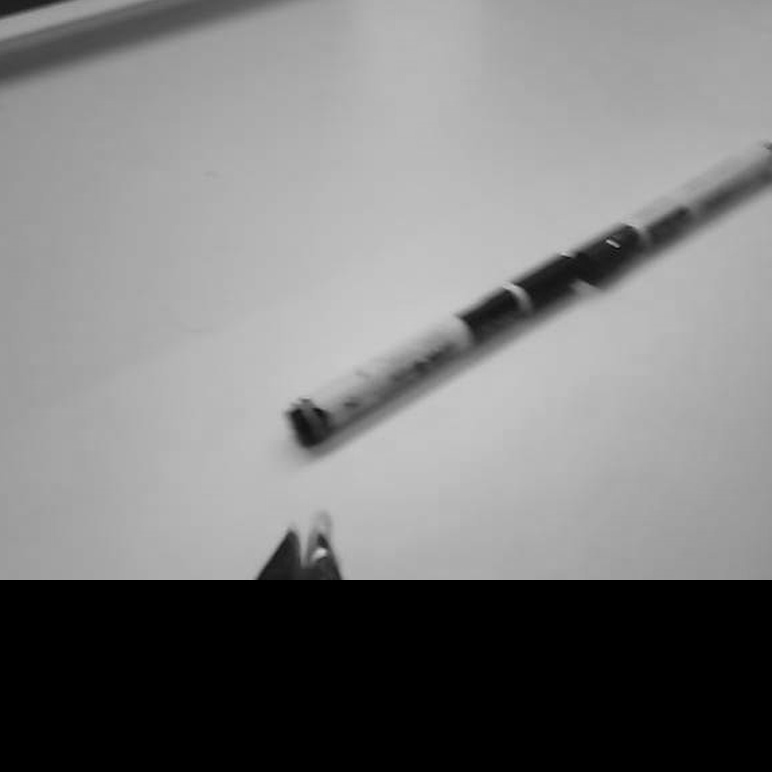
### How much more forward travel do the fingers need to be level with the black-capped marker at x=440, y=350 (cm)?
13.7 cm

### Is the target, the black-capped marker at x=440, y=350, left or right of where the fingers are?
Right

